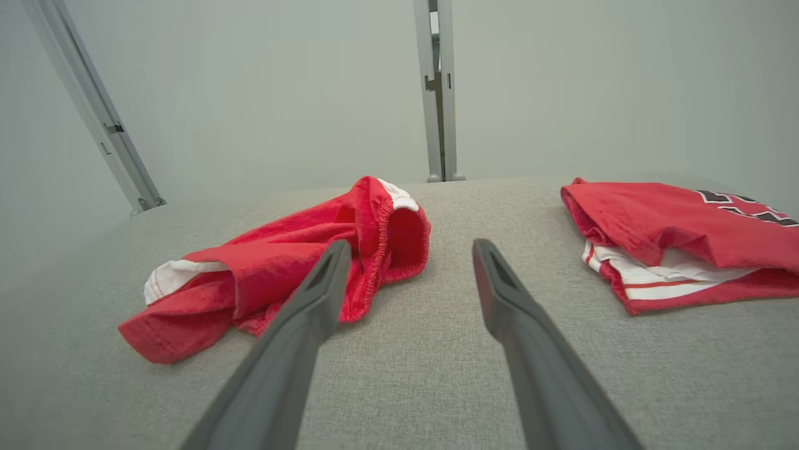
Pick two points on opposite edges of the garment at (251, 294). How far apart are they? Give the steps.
Actual size: about 25.8 cm
Opposite edges: (132, 346), (427, 220)
Apparent size = sqrt((427 - 132)^2 + (346 - 220)^2) = 321 px
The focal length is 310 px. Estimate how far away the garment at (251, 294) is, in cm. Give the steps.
Distance = focal length * actual size / apparent size = 310 * 25.8 / 321 = 24.9 cm
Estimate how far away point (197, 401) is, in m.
0.234
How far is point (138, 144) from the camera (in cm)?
99.9
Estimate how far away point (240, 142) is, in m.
0.948
